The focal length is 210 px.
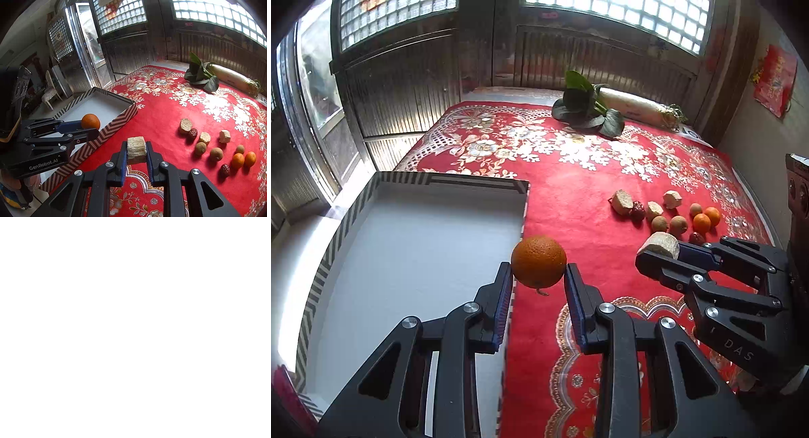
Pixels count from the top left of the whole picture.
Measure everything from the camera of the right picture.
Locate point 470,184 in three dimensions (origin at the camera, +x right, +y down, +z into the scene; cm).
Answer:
(-8.1, -4.3, 23.7)

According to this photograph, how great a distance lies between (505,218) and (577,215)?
0.088 metres

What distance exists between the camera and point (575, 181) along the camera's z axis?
0.294m

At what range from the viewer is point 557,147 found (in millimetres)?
346

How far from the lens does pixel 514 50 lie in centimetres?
49.4

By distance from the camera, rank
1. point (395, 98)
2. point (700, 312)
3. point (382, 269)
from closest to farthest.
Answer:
point (700, 312) < point (382, 269) < point (395, 98)

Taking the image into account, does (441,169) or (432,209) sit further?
(441,169)

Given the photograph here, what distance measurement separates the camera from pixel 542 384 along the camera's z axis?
0.441 ft

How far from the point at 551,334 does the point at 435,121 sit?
0.870 meters

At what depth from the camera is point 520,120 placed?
0.404 metres

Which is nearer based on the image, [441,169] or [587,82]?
[441,169]

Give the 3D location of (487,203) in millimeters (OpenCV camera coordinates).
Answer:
(-61, -20, 245)

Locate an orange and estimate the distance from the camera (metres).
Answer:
(538,261), 0.108 metres

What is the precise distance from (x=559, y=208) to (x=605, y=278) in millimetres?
103

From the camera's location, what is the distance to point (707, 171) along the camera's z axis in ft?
1.239

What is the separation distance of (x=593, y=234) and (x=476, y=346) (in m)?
0.196

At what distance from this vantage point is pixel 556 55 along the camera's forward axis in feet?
1.667

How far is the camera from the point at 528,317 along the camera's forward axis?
0.174 metres
